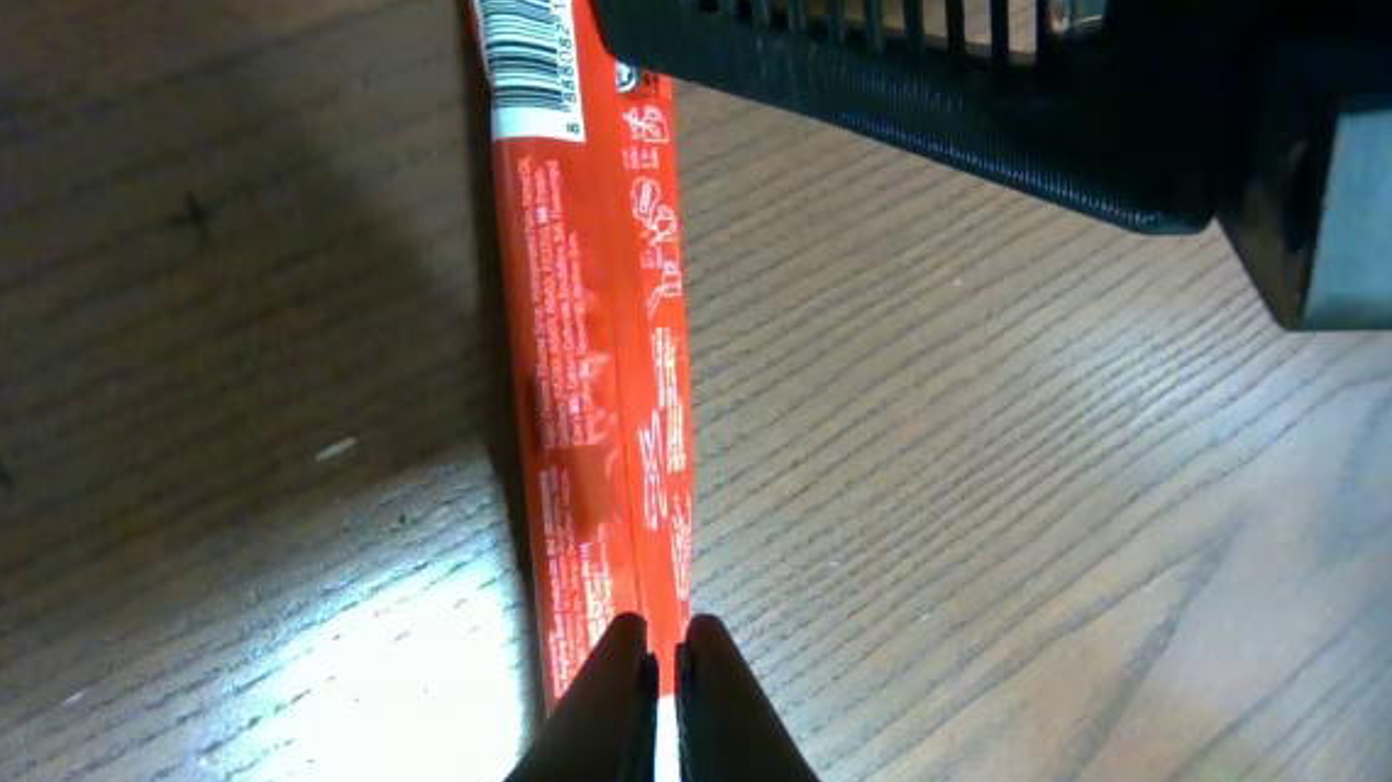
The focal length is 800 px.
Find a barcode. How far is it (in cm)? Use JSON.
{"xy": [531, 98], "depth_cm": 11.1}
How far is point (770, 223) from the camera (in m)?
0.14
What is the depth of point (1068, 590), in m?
0.18
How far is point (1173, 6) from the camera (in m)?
0.07
